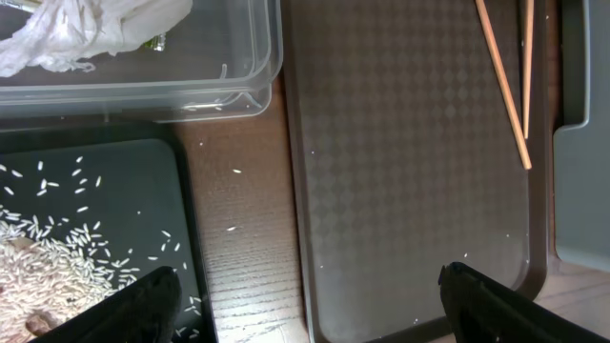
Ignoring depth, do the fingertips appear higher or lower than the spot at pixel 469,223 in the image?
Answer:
Lower.
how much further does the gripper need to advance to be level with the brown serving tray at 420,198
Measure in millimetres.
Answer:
198 millimetres.
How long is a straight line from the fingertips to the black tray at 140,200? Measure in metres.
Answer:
0.18 metres.
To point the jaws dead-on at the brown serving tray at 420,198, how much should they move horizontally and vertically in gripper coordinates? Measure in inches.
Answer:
Right by 4 inches, down by 4 inches.
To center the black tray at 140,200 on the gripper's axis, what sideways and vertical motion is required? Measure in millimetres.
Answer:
Left by 123 millimetres, down by 47 millimetres.
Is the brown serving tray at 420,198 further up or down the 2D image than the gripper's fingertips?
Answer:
Up.
